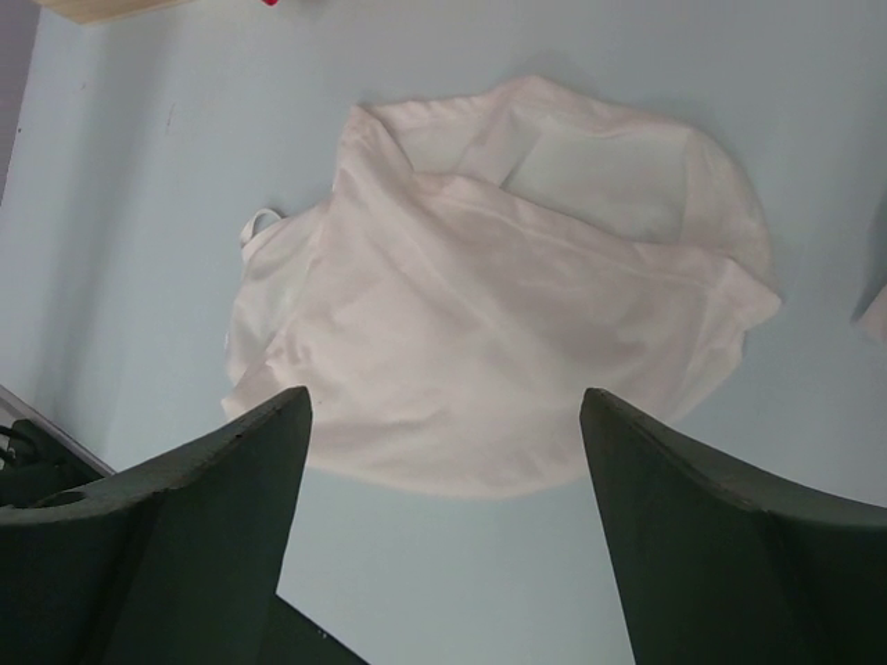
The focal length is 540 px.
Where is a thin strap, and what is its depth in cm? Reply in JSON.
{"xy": [247, 234], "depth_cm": 41.4}
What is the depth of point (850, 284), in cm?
24.8
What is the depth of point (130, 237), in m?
0.482
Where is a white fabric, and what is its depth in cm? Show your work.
Position in the image: (528, 243)
Opposite edges: (473, 496), (545, 80)
Size in the image = sqrt((545 - 473)**2 + (496 - 80)**2) = 422 px
Actual size ~ 24.5 cm
Distance from the camera = focal length * actual size / size in the image = 540 * 24.5 / 422 = 31.4 cm
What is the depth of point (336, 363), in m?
0.354
